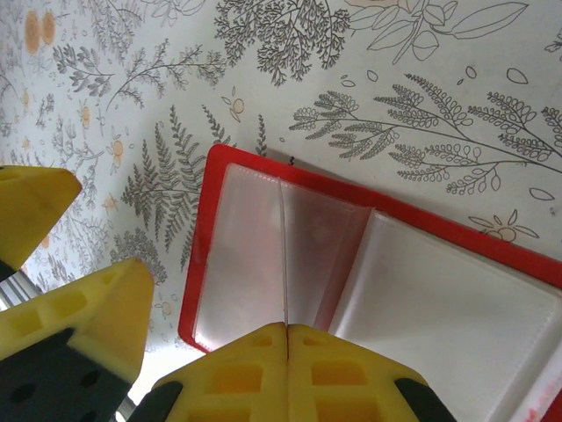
Of the card holder at pixel x=352, y=265 and the surface at x=186, y=355, the one sitting further away is the surface at x=186, y=355.
From the lens, the surface at x=513, y=159 is about 0.107 m away.
Of the surface at x=201, y=379 and the surface at x=226, y=182, nearest the camera position is the surface at x=201, y=379.
Looking at the surface at x=200, y=120 and the surface at x=71, y=268, what sits nearer the lens is the surface at x=200, y=120.
The surface at x=396, y=293 sits 0.131 m from the camera.
The card holder at pixel x=352, y=265 and the surface at x=186, y=355 are 0.151 m apart.
In the real scene, the surface at x=396, y=293 and the surface at x=201, y=379 are separated by 0.089 m, point to point.
